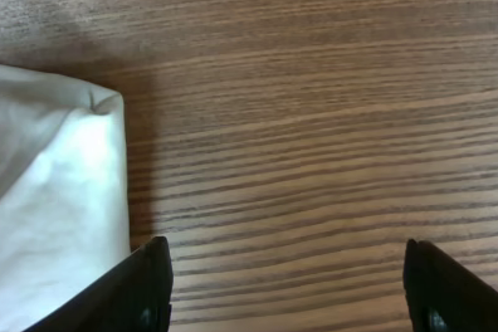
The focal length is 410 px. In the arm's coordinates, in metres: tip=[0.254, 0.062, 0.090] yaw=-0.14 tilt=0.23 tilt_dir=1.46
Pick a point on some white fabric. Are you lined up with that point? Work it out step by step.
White fabric: pixel (14, 180)
Where the gripper would land: (299, 138)
Gap right in the picture ≈ -0.128 m
Gap up in the picture ≈ -0.016 m
Picture right, in the arm's axes = (cos(yaw), sin(yaw)) = (cos(-0.14), sin(-0.14)) = (0.990, -0.140)
Picture up, in the arm's axes = (-sin(yaw), cos(yaw)) = (0.140, 0.990)
Move = gap right · picture right + gap up · picture up = -0.128 · (0.990, -0.140) + (-0.016) · (0.140, 0.990) = (-0.129, 0.002) m
Goal = tip + move = (0.254, 0.062) + (-0.129, 0.002) = (0.125, 0.064) m
Distance to move = √((-0.129)² + 0.002²) = 0.129 m
Lined up (within 0.02 m)? 0.129 ≥ 0.02, so no
